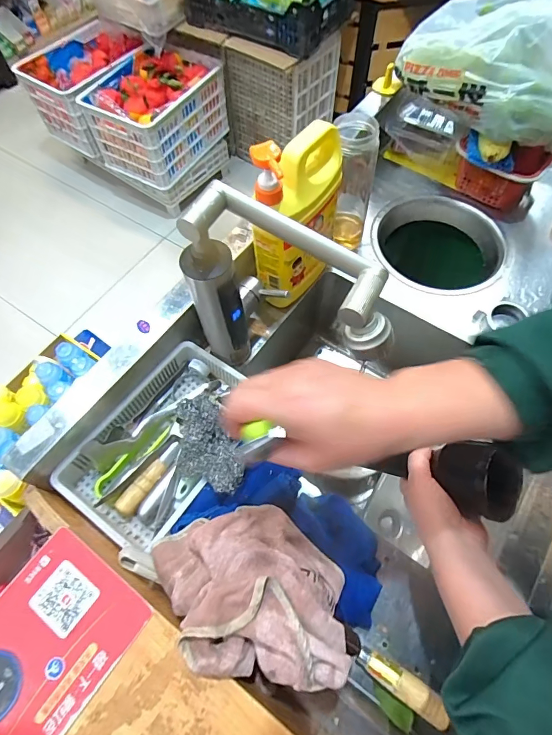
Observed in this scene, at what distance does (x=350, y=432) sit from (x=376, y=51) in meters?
1.888

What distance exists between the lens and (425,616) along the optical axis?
0.455 meters

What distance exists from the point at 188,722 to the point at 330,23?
1.854m

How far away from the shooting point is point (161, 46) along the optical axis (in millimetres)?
1473

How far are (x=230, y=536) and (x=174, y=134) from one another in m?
1.550

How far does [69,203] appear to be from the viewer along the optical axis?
1.777 m

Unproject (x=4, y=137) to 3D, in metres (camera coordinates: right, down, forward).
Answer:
(-1.331, -1.128, 2.017)

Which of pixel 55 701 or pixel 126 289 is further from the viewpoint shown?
pixel 126 289

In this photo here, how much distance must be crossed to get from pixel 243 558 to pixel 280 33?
5.277 ft

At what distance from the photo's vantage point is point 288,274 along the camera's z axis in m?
0.571

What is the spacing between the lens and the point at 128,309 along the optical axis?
5.601ft

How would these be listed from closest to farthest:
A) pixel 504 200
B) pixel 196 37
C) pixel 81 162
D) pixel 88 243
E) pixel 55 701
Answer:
pixel 55 701 < pixel 504 200 < pixel 196 37 < pixel 88 243 < pixel 81 162

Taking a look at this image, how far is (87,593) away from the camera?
362mm

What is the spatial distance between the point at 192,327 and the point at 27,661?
15.25 inches

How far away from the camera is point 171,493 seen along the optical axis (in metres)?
0.478

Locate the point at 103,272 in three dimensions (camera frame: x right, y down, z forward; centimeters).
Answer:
(-70.5, -38.7, 168.0)

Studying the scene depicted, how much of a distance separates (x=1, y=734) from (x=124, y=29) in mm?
2090

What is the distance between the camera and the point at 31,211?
68.95 inches

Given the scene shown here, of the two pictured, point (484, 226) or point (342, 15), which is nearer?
point (484, 226)

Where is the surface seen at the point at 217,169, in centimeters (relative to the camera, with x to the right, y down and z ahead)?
(-25.3, -86.0, 178.8)

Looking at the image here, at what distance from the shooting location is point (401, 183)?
0.763 meters

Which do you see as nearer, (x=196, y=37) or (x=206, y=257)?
(x=206, y=257)

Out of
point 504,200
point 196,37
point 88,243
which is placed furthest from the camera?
point 88,243
